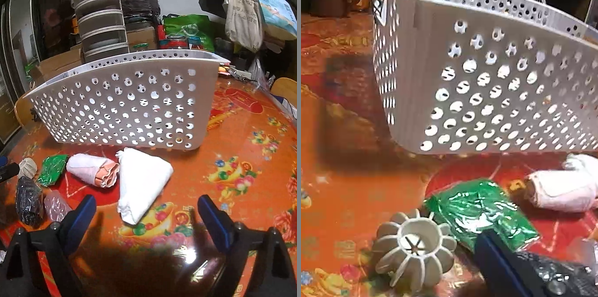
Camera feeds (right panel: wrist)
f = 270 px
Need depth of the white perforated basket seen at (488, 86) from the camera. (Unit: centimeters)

Around 17 cm.

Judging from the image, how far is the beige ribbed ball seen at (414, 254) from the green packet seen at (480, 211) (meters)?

Around 0.07 m.

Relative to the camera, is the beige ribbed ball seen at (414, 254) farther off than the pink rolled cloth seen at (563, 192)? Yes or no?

No.

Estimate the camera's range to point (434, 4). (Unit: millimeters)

Around 120 mm.

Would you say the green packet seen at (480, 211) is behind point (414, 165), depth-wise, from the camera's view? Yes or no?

No.

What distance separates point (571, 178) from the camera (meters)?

Around 0.21 m.

